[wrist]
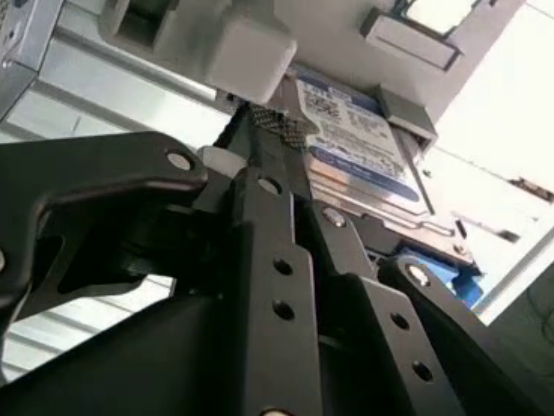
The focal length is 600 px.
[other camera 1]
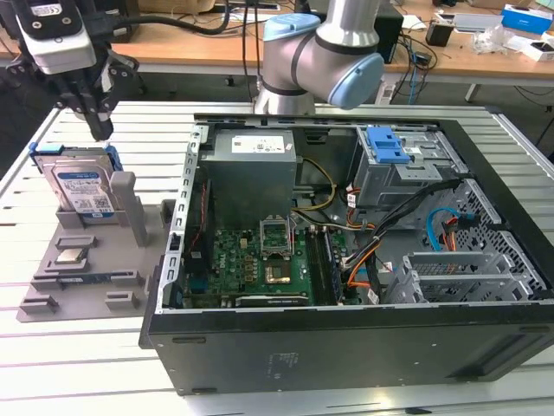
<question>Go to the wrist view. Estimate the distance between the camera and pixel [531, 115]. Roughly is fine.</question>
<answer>The image puts pixel [531, 115] at a depth of 40 centimeters.</answer>
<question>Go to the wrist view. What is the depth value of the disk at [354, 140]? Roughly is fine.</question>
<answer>The distance from the camera to the disk at [354, 140] is 30 centimeters.</answer>
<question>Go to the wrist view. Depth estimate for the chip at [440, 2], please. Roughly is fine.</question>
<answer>The chip at [440, 2] lies at roughly 34 centimeters from the camera.</answer>
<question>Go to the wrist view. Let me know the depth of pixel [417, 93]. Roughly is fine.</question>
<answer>The camera sees pixel [417, 93] at a depth of 38 centimeters.</answer>
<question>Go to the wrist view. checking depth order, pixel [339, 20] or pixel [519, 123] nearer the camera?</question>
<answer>Of pixel [339, 20] and pixel [519, 123], the camera is closer to pixel [339, 20].</answer>
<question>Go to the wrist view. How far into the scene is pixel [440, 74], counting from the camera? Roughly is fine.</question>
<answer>Looking through the camera, pixel [440, 74] is about 36 centimeters away.</answer>
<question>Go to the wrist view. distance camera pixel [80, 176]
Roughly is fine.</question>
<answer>Along the camera's viewing axis, pixel [80, 176] is 9 centimeters out.</answer>
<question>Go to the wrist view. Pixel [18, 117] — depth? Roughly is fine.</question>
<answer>Along the camera's viewing axis, pixel [18, 117] is 38 centimeters out.</answer>
